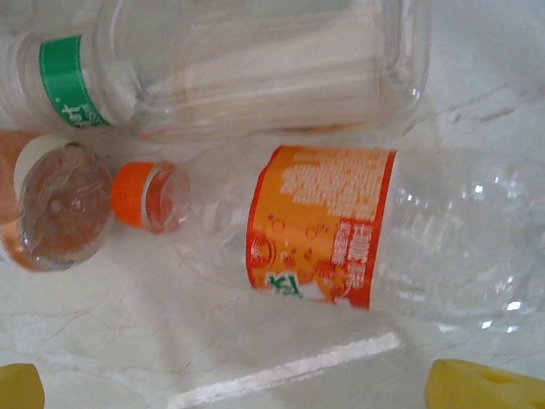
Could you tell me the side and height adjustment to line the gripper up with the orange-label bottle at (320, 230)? 1.0 inches right, 0.9 inches up
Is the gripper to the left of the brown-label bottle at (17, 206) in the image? no
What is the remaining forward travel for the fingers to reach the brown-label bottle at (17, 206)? 2.4 inches
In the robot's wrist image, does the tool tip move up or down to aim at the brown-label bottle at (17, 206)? up
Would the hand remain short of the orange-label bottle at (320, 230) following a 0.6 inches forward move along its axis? yes
